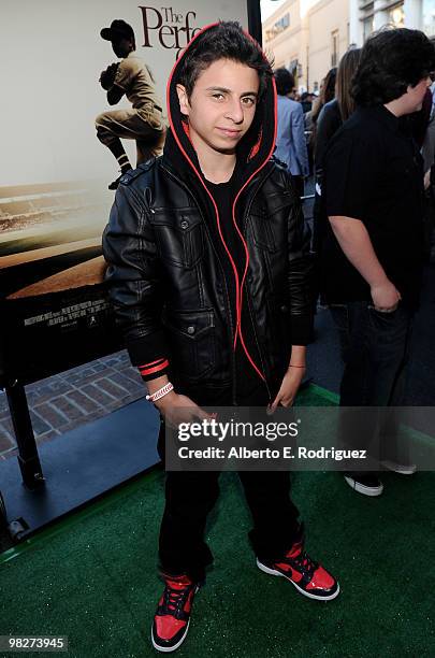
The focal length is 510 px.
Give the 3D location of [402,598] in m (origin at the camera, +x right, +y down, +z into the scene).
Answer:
(0.75, 1.09, 2.06)

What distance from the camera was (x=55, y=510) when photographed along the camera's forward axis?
259 centimetres

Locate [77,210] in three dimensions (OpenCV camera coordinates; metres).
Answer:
(-0.64, -0.54, 2.33)

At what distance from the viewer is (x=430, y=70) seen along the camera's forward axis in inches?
81.0

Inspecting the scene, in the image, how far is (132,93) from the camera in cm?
238

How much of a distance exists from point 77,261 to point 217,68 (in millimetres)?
1271

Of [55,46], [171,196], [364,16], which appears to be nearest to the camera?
[171,196]

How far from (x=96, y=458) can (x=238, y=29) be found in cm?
236

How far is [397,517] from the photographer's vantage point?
8.07 ft

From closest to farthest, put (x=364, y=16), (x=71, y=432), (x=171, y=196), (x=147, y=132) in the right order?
1. (x=171, y=196)
2. (x=147, y=132)
3. (x=71, y=432)
4. (x=364, y=16)

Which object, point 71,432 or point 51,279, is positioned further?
point 71,432

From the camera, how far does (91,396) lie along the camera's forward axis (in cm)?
383

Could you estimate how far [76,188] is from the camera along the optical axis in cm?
230

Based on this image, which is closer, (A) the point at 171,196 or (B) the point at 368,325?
(A) the point at 171,196

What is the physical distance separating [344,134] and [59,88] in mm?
1195

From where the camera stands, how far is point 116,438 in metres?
3.16

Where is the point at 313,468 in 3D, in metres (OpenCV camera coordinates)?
(0.53, 0.77, 2.83)

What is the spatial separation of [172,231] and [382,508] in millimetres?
1825

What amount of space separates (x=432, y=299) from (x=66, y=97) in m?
3.84

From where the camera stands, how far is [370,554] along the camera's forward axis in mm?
2273

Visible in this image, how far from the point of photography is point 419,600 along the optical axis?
6.70 feet

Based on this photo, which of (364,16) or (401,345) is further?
(364,16)

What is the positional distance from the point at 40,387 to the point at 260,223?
2957 mm
